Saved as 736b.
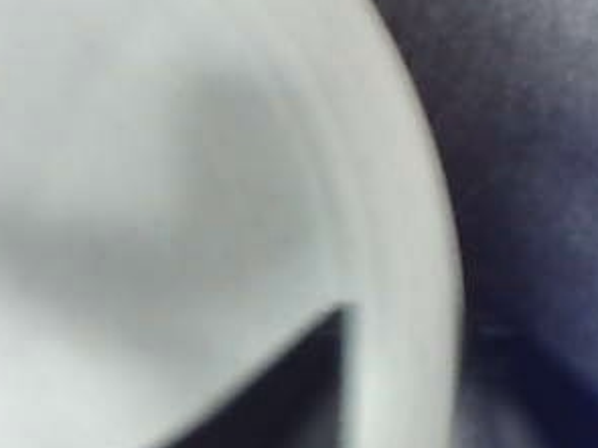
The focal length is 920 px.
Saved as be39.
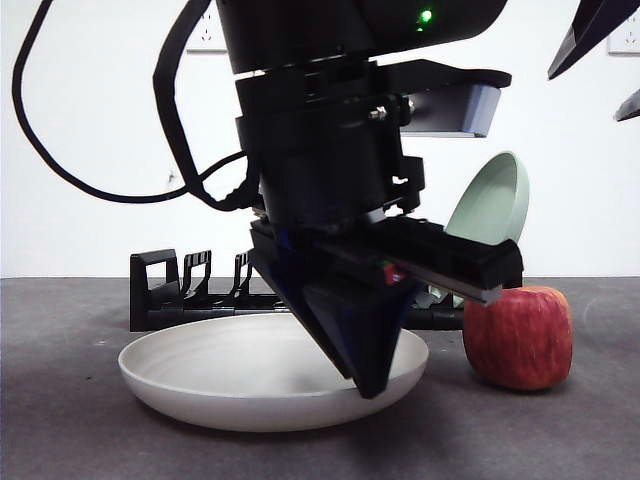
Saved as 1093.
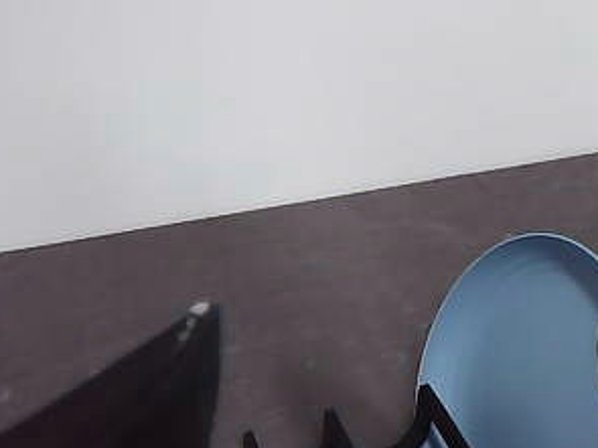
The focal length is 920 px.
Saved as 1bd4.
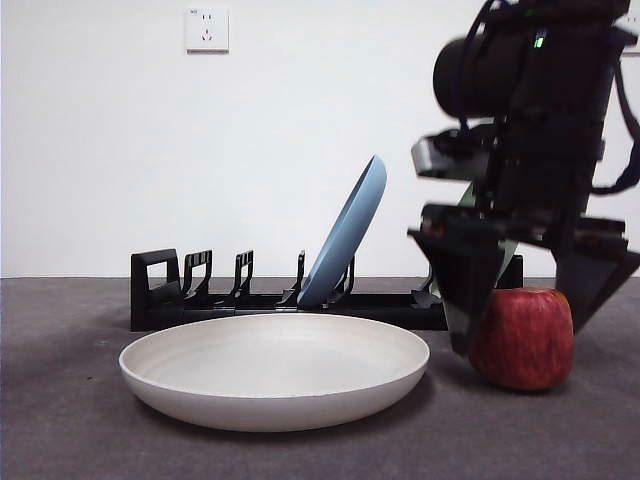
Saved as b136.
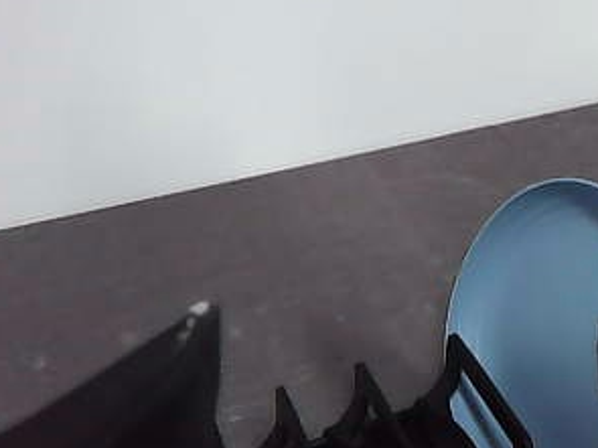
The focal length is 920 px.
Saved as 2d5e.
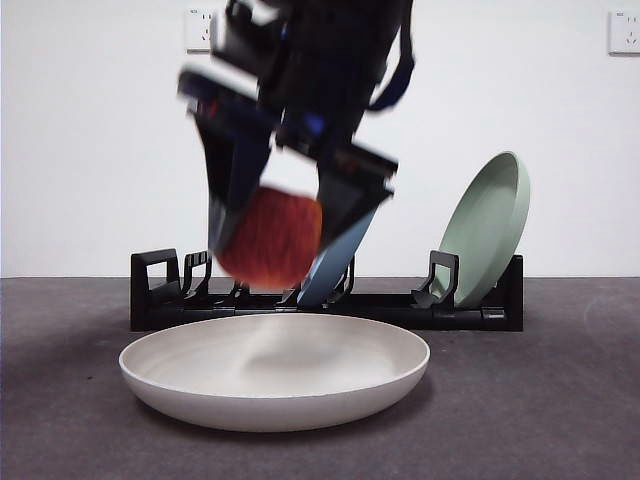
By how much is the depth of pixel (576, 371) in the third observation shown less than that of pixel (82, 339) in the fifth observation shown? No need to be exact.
19 cm.

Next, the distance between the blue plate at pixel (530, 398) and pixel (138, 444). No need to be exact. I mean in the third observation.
Around 52 cm.

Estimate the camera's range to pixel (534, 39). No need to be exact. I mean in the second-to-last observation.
Around 95 cm.

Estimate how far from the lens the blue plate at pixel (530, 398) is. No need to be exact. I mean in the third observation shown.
Around 59 cm.

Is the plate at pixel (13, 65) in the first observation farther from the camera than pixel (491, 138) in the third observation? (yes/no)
No.

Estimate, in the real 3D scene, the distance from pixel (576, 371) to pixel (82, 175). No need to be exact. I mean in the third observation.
Around 51 cm.

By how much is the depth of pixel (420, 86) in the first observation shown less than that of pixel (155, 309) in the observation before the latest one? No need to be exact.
63 cm.

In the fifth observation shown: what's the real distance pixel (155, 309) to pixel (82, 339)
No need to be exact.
Around 6 cm.

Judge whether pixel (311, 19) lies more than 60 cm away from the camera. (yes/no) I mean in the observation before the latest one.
Yes.

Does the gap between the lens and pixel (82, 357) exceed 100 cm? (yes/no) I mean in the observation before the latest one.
No.

